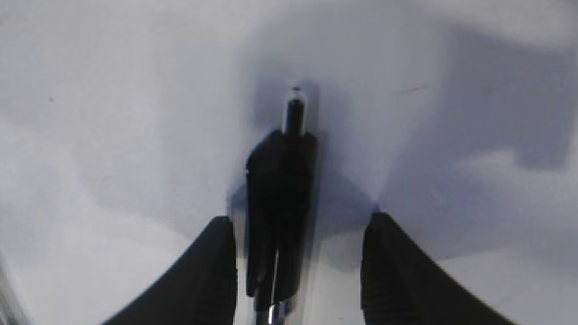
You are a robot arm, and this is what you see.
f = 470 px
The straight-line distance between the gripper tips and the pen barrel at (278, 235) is 1.3 centimeters.
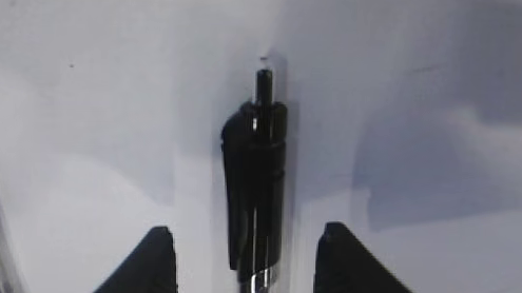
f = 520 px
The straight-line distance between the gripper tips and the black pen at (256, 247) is 1.2 centimeters.
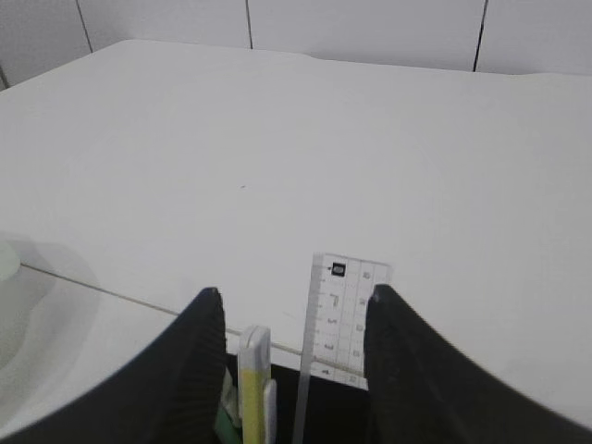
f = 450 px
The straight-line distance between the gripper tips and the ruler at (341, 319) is 5.3 centimeters.
